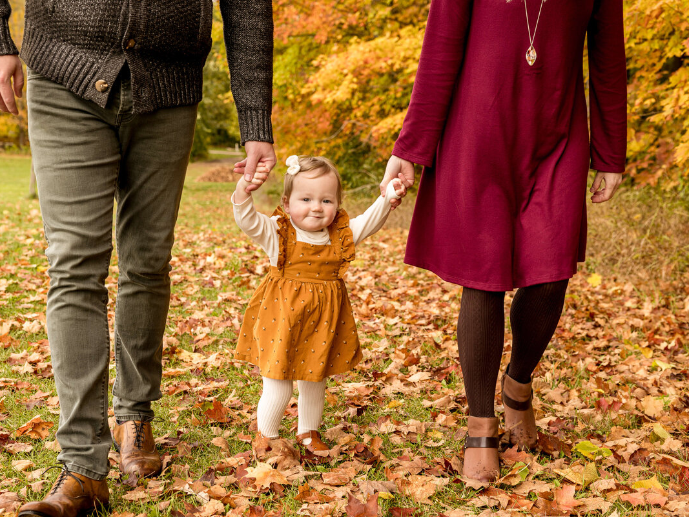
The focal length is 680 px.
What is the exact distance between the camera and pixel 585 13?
244 centimetres

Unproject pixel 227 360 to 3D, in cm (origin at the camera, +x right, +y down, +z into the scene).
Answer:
(-68, 60, 393)

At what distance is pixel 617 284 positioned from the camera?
6.61 m

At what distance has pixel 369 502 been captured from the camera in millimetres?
2231

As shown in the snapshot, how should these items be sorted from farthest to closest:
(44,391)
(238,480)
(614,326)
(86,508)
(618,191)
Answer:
(618,191) > (614,326) > (44,391) > (238,480) > (86,508)

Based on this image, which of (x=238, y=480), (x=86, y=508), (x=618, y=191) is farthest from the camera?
(x=618, y=191)

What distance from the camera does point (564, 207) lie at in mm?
2382

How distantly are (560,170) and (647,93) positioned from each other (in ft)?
13.6

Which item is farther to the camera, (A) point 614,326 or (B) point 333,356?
(A) point 614,326

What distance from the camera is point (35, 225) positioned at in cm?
954

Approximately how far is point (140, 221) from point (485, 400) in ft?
4.59

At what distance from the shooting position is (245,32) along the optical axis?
2.38 metres

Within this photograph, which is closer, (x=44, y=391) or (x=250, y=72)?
(x=250, y=72)

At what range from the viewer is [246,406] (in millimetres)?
3269

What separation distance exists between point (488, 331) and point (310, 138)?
36.8 ft

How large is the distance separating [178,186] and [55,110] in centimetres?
51

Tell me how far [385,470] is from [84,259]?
131 cm

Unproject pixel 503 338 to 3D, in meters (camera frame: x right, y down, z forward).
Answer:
(0.58, 0.29, 2.51)

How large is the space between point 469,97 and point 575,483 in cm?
143

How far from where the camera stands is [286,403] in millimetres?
2718

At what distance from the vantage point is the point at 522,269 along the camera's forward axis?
245cm

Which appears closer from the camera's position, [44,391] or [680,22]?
[44,391]

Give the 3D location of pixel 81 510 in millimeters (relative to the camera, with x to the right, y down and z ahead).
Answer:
(-799, 765, 2046)
